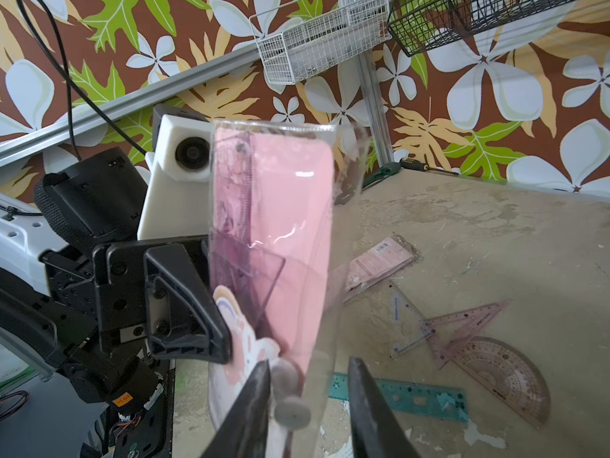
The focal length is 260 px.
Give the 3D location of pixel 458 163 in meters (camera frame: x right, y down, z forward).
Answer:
(0.385, -0.152, 0.641)

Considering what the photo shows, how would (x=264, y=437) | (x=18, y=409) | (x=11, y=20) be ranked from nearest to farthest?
(x=264, y=437) → (x=11, y=20) → (x=18, y=409)

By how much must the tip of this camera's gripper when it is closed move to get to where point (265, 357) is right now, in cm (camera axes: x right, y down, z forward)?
(-1.6, -0.5, 0.2)

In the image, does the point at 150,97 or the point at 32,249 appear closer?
the point at 32,249

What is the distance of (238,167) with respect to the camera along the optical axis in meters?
0.105

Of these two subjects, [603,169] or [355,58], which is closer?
[603,169]

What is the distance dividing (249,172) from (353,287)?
377mm

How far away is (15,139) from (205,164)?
57.0 cm

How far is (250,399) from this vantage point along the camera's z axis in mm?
73

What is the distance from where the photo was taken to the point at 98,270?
15.4cm

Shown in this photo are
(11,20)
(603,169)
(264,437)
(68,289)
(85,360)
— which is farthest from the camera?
(11,20)

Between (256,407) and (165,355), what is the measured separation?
108mm

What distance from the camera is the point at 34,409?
0.522m

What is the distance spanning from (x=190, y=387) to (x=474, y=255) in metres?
0.498

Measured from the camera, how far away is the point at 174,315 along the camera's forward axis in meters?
0.156

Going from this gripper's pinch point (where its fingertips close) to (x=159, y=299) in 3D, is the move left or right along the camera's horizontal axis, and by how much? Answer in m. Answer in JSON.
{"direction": "left", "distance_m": 0.088}

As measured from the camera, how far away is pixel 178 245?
6.49 inches

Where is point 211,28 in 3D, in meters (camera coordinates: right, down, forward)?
(-0.206, -0.412, 0.565)

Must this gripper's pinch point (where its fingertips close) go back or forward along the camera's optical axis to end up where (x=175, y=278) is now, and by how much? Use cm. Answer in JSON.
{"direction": "forward", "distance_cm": 4.5}

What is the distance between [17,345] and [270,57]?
608 millimetres

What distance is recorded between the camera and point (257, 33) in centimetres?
60.3

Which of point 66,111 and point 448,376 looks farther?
point 66,111

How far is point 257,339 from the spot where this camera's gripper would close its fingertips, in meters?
0.023

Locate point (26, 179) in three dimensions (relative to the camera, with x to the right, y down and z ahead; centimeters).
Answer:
(-55.4, -9.2, 51.3)

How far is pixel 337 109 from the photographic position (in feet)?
2.461

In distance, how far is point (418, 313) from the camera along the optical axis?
363 mm

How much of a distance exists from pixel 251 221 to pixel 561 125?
0.582 m
